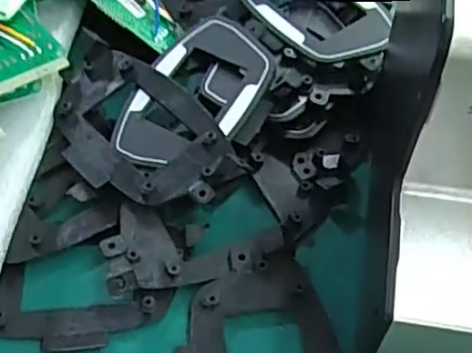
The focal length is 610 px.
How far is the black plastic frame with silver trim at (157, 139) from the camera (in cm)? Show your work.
Opposite edges: (238, 25), (140, 164)
Physical span ≈ 9.1 cm
Span in the image = √((238 − 140)² + (164 − 25)²) = 170 px
Depth = focal length × physical span ÷ span in the image = 610 × 9.1 ÷ 170 = 32.7 cm
